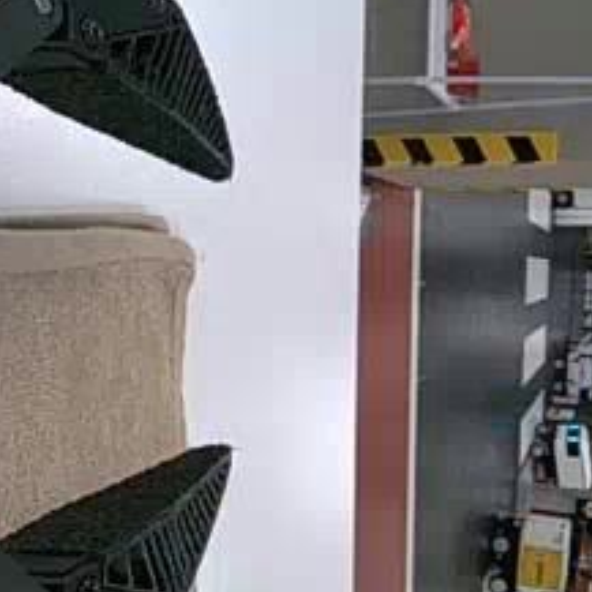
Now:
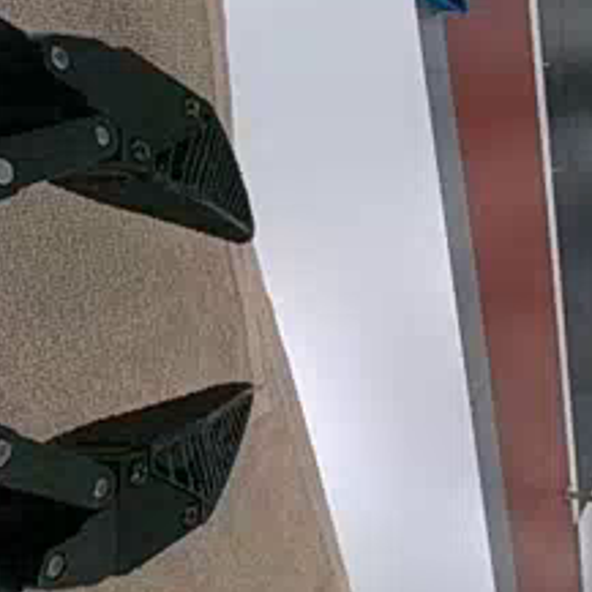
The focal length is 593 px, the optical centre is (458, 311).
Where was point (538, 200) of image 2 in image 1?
[402, 404]
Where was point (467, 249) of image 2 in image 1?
hidden
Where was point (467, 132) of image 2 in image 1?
hidden
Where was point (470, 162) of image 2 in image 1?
hidden
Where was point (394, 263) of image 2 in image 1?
out of view
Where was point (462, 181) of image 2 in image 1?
hidden
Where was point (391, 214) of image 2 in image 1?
out of view
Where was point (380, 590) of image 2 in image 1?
out of view
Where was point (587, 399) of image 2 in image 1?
out of view
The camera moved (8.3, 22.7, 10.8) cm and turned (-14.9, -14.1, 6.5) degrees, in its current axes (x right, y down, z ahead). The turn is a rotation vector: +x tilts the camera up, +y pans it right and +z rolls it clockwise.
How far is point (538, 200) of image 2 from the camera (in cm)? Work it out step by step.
In image 1: (402, 404)
Lens distortion: small
Without the rotation = (402, 404) rotated by (14.9, 14.1, -6.5) degrees = (551, 246)
Shift in y = 246 - 200 = 46 px
Pixels from centre = 246 - 311 = -65 px
Depth = (focal length * move down - pixels from centre * move ahead) / shift = (593 * 22.7 - (-65) * 10.8) / 46 = (13461.1 - (-702)) / 46 = 14163.1 / 46 = 307.9 cm
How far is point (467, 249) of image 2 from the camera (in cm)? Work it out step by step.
In image 1: hidden, so can't triangulate
Depth by eye ≈ 241.5 cm
